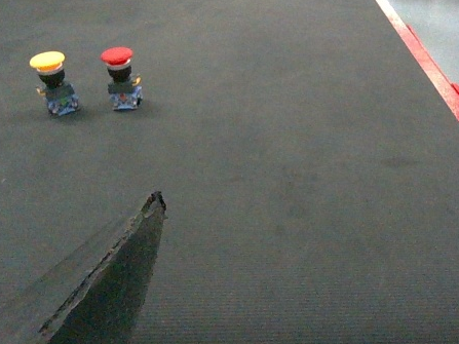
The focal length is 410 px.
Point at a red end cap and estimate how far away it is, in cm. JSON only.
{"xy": [119, 55], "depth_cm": 51.9}
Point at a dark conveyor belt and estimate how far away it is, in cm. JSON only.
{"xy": [327, 189], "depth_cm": 42.8}
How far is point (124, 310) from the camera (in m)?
0.083
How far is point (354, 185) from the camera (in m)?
0.433
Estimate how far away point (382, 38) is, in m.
0.807
